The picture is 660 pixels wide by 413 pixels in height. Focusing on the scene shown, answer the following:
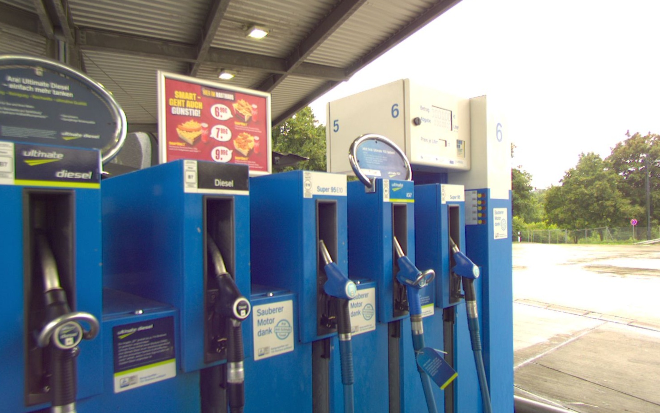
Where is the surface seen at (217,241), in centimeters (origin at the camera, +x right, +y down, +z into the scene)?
(-47, 14, 181)

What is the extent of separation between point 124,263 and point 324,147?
1296mm

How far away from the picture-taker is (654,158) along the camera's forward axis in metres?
51.0

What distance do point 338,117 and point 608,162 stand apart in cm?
5867

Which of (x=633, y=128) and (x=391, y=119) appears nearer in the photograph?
(x=391, y=119)

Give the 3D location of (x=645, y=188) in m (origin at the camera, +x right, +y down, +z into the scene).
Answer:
(34.72, -1.89, 51.16)

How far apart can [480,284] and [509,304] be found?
252 centimetres

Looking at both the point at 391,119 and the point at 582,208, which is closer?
the point at 391,119

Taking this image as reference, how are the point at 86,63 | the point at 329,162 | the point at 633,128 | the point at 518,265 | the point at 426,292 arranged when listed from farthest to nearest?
the point at 633,128
the point at 518,265
the point at 426,292
the point at 329,162
the point at 86,63

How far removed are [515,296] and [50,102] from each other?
9696 mm

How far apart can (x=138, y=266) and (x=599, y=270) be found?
1663 cm

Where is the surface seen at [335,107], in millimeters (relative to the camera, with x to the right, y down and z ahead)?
(26, -477, 2264)

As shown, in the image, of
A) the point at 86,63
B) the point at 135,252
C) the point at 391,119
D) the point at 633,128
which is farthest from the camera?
the point at 633,128

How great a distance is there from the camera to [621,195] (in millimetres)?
49280

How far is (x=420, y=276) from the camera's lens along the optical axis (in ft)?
41.9

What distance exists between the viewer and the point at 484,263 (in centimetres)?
1777

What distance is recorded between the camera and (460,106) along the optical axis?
2.12 meters

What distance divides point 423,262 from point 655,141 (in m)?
47.8

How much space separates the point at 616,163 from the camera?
180ft

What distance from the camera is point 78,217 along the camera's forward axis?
1.19 meters

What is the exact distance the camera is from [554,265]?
17.3 metres

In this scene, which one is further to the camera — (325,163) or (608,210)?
(608,210)

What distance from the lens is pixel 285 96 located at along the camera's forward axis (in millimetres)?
1645
